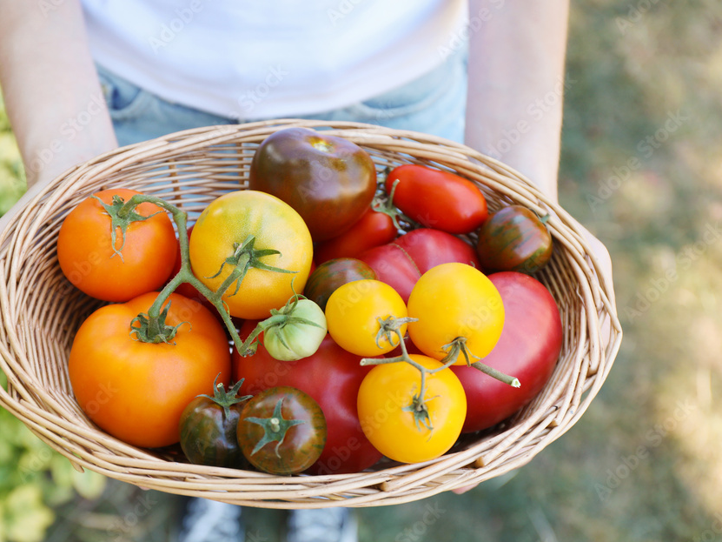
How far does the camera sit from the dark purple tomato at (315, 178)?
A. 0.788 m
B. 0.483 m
B. 0.483 m

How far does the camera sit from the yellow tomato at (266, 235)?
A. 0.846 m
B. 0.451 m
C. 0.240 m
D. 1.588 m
B. 0.451 m

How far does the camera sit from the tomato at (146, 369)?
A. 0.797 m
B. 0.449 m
B. 0.449 m

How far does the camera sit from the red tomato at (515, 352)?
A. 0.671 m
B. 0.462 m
B. 0.462 m

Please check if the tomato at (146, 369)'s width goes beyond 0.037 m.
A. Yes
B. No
A. Yes

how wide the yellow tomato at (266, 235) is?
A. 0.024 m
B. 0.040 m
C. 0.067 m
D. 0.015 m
C. 0.067 m

